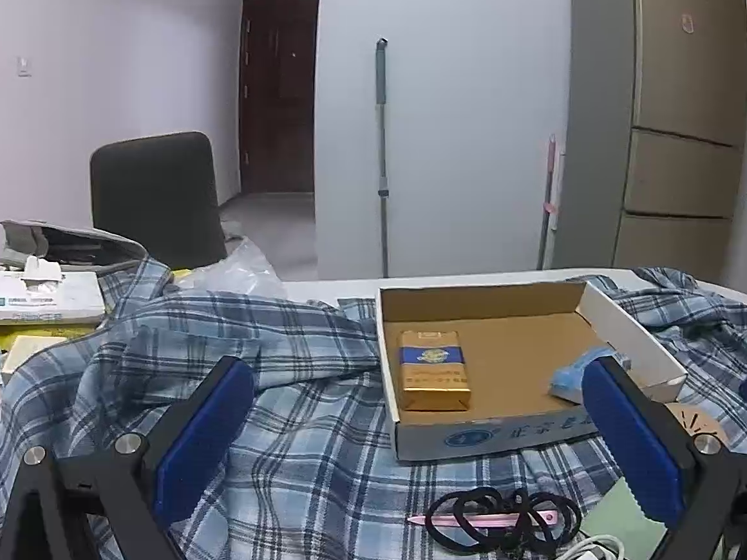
From the camera's view, which of the two is not the leftmost: the gold packet seen at (433, 369) or the pale blue soft pack? the pale blue soft pack
If the gripper drifted off the gold packet seen at (433, 369) and ended up over the pale blue soft pack, which way did it drift, right or left? right
